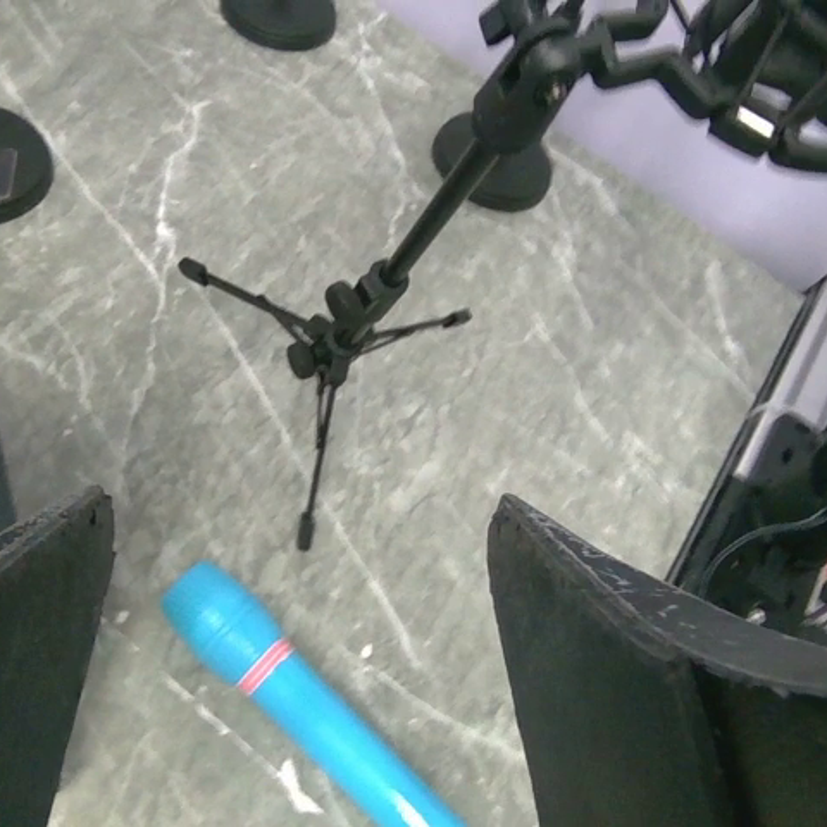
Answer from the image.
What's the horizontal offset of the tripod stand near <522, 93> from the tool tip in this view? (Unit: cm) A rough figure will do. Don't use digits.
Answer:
right: seven centimetres
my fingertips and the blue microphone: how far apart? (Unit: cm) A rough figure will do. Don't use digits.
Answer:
twenty-six centimetres
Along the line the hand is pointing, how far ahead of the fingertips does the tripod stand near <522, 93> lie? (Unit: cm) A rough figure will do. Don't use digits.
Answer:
eighteen centimetres
